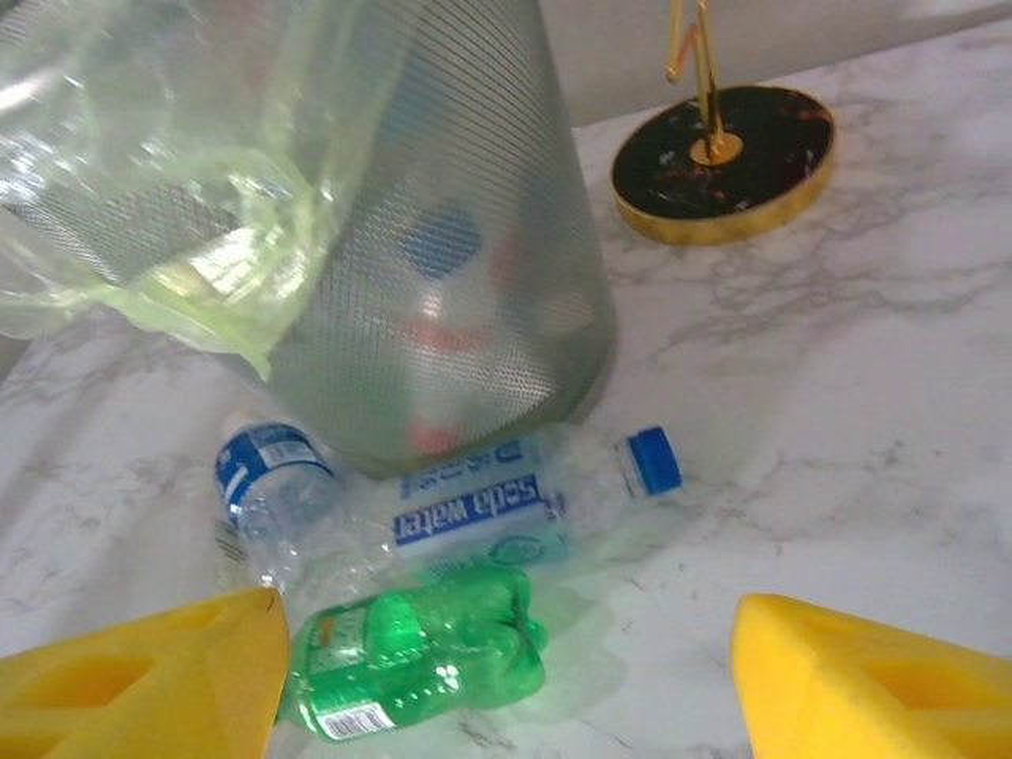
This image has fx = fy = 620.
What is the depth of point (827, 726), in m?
0.067
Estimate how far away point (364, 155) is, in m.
0.194
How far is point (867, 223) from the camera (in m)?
0.383
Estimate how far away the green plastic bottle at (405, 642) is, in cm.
26.5
